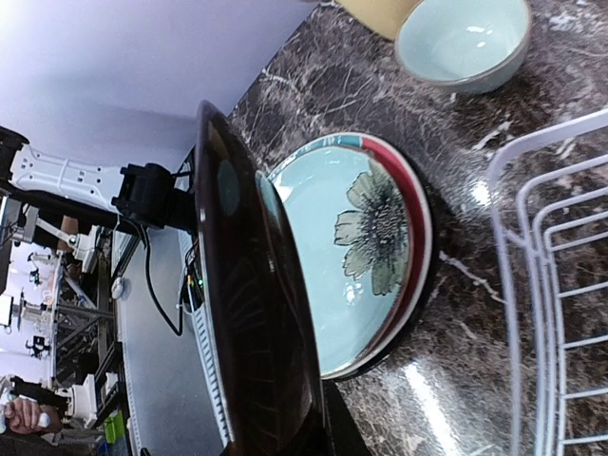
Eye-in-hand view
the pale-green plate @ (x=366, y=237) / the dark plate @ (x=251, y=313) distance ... 18 cm
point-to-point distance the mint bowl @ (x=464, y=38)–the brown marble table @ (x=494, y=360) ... 26 cm
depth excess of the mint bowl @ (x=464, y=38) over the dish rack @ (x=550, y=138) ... 4 cm
